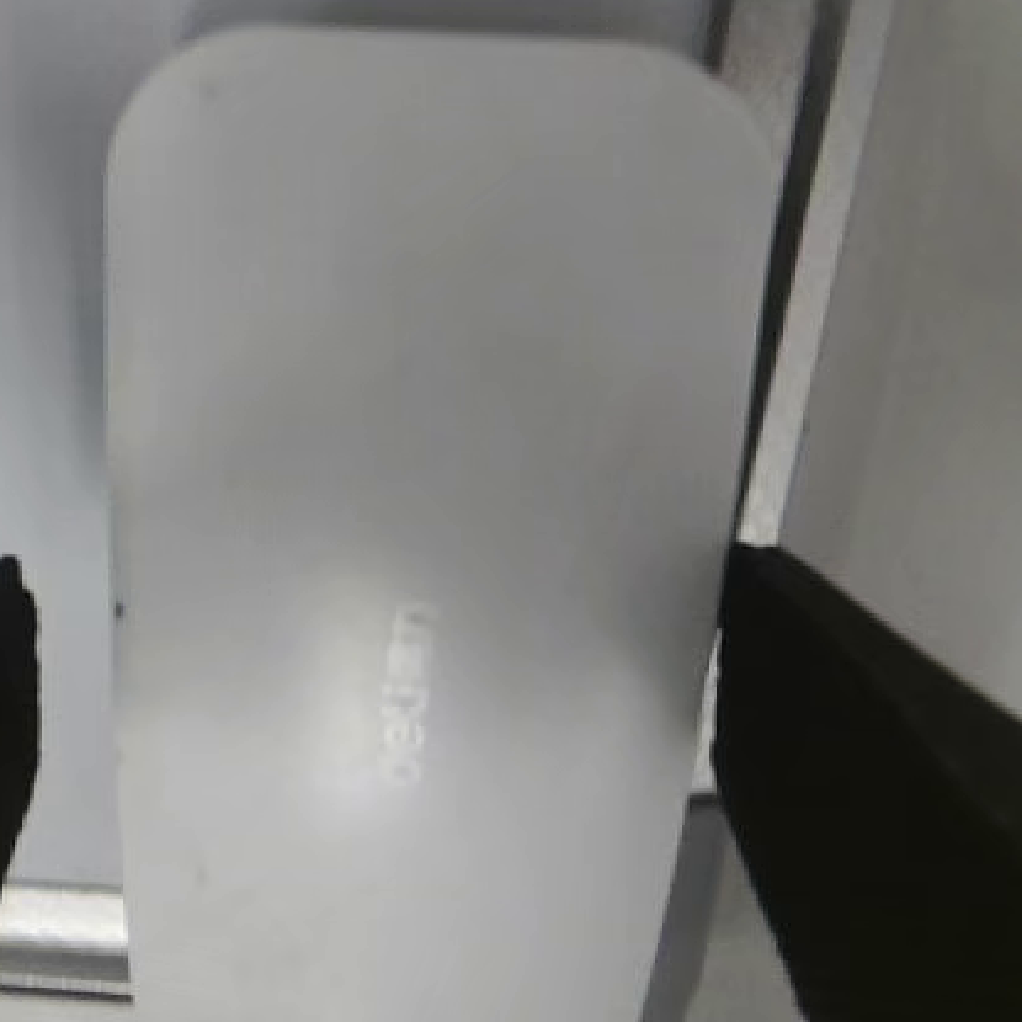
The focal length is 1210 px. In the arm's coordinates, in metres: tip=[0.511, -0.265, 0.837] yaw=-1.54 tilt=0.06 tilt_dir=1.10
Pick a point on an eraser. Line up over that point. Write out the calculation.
Eraser: pixel (429, 454)
Spot straight below the gripper: (371, 636)
Gap right in the picture ≈ 0.006 m
Gap up in the picture ≈ 0.020 m
Picture right, in the arm's axes = (cos(yaw), sin(yaw)) = (cos(-1.54), sin(-1.54)) = (0.031, -1.000)
Picture up, in the arm's axes = (-sin(yaw), cos(yaw)) = (1.000, 0.031)
Move = gap right · picture right + gap up · picture up = 0.006 · (0.031, -1.000) + 0.020 · (1.000, 0.031) = (0.020, -0.005) m
New position = tip + move = (0.511, -0.265) + (0.020, -0.005) = (0.531, -0.270) m
Distance to move = √(0.020² + (-0.005)²) = 0.021 m
Already lined up (within 0.02 m)? 0.021 ≥ 0.02, so no
